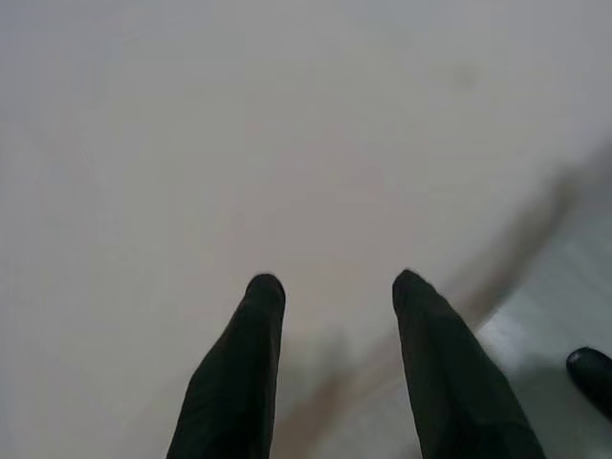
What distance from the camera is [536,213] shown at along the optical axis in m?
0.258

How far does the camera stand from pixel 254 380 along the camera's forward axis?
65 mm

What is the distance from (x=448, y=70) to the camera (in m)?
0.282

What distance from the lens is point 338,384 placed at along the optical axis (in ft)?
0.742

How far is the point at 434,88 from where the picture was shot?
0.277 meters

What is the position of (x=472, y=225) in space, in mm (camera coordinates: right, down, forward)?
(102, -3, 246)

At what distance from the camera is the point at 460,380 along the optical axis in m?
0.064

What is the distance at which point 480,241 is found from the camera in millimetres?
245

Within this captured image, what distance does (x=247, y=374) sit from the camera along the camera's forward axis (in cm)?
6.5

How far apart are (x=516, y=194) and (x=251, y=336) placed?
0.767ft

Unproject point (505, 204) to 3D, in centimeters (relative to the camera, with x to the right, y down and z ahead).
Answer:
(12.5, -1.7, 25.0)

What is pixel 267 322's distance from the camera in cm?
8.0

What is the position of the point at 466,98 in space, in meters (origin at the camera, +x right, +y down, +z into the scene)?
(0.109, -0.092, 0.272)
